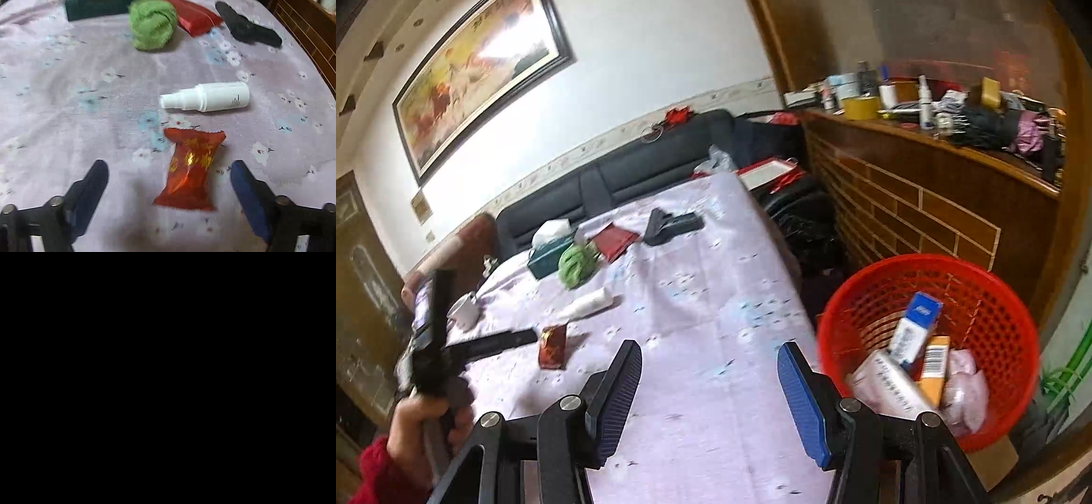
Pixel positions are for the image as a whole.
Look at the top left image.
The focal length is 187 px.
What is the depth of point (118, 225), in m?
0.13
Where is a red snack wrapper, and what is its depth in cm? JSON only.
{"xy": [190, 168], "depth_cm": 13.0}
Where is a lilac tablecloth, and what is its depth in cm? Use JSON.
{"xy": [50, 105], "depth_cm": 18.2}
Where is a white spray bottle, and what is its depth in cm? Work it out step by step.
Location: (207, 97)
Endpoints: (203, 84), (205, 112)
Apparent size = sqrt((205 - 203)**2 + (112 - 84)**2) = 28 px
Actual size ~ 2.9 cm
Depth = focal length * actual size / apparent size = 187 * 2.9 / 28 = 19.4 cm
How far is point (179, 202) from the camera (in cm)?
13.1
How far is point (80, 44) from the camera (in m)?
0.25
